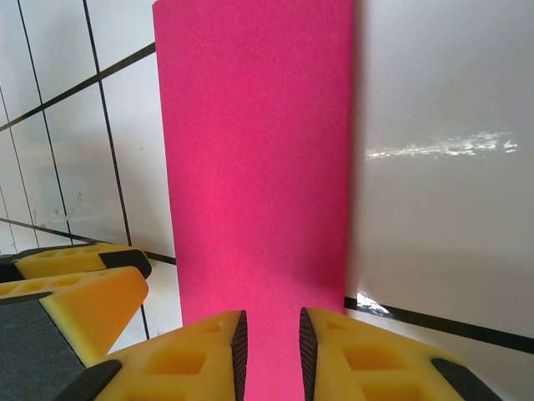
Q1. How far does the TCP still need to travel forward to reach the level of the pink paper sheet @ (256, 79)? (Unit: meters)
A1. About 0.050 m

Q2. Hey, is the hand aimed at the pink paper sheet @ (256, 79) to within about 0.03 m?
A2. Nope

